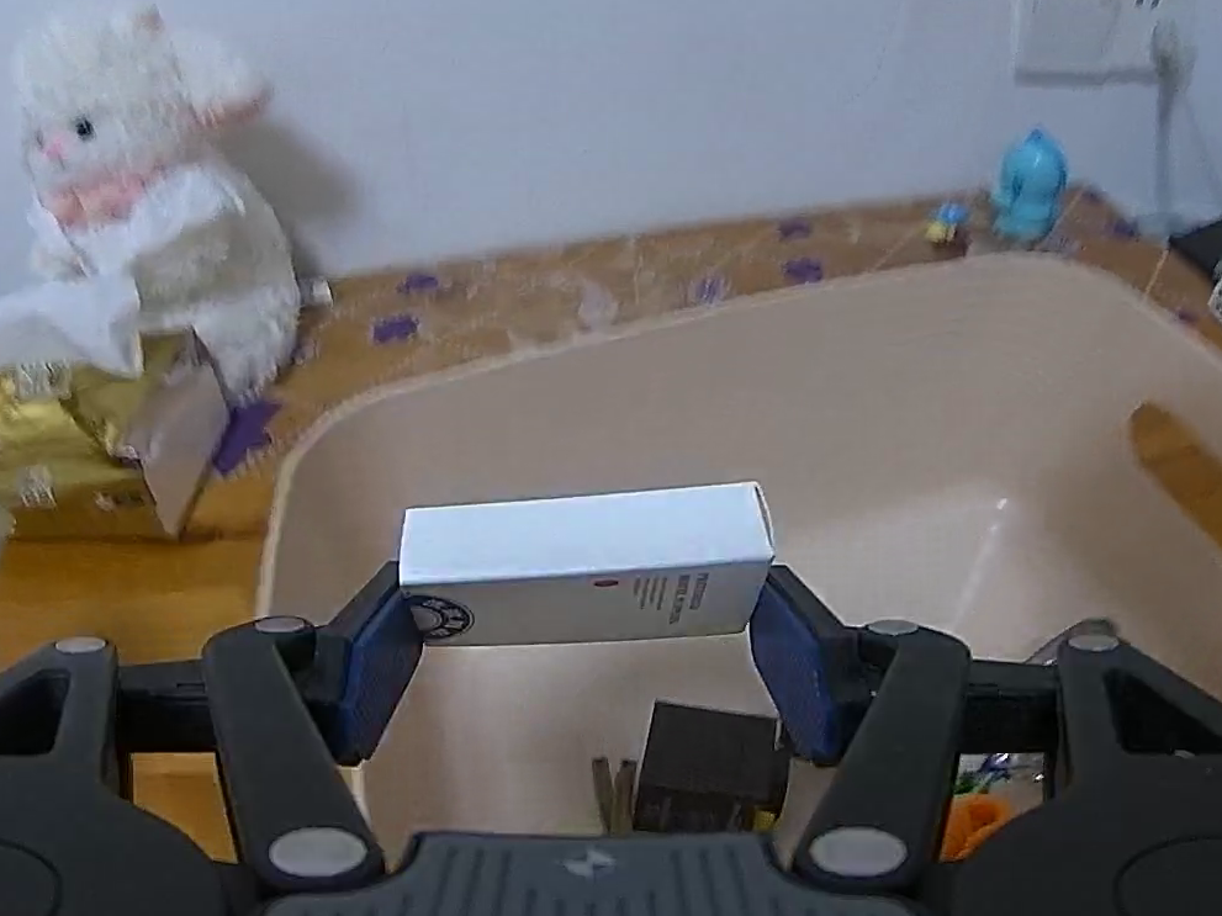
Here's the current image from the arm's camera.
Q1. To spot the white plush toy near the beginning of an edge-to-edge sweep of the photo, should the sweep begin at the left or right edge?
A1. left

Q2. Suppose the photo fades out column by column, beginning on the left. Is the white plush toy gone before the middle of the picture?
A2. yes

